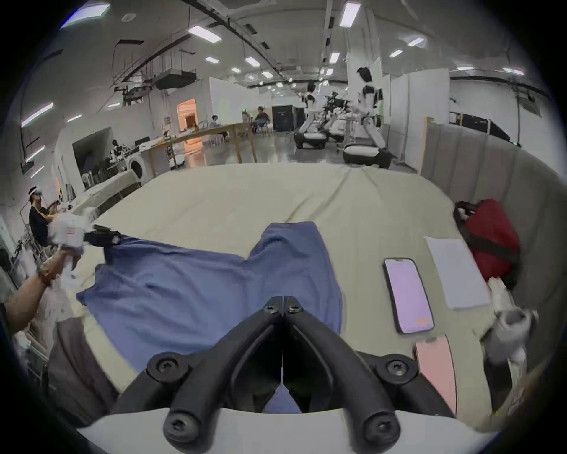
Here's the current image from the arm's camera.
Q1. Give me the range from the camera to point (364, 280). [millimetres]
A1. Measured from the camera, point (364, 280) is 288 millimetres away.

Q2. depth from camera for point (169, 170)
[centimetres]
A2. Looking through the camera, point (169, 170) is about 252.4 centimetres away.

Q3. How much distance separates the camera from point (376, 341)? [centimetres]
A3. Point (376, 341) sits 19.1 centimetres from the camera.

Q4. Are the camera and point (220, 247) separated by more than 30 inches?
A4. No.

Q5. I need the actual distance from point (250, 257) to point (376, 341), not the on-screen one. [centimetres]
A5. As the crow flies, point (250, 257) to point (376, 341) is 28.4 centimetres.

